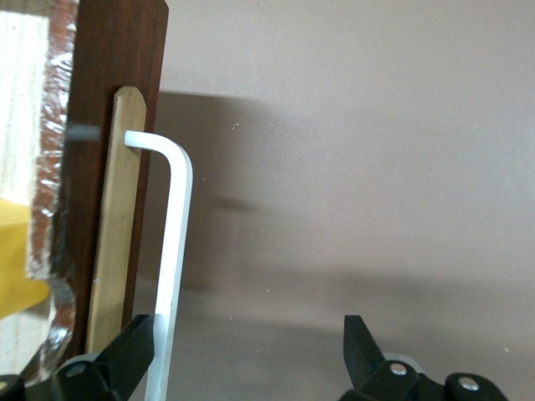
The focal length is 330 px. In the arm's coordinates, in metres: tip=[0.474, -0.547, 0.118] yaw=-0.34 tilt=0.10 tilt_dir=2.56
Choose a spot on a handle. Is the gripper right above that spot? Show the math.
Handle: at (171, 242)
Spot straight below the gripper: (272, 263)
Gap right in the image ≈ -0.033 m
Gap up in the image ≈ 0.046 m
Image right, in the arm's axes = (cos(yaw), sin(yaw)) = (cos(-0.34), sin(-0.34)) = (0.943, -0.333)
Image up, in the arm's axes = (-sin(yaw), cos(yaw)) = (0.333, 0.943)
Move = gap right × image right + gap up × image up = -0.033 × (0.943, -0.333) + 0.046 × (0.333, 0.943) = (-0.016, 0.054) m
Target = tip + move = (0.474, -0.547) + (-0.016, 0.054) = (0.458, -0.493) m
Distance to move = √((-0.016)² + 0.054²) = 0.056 m
Lined up (within 0.02 m)? 0.056 ≥ 0.02, so no
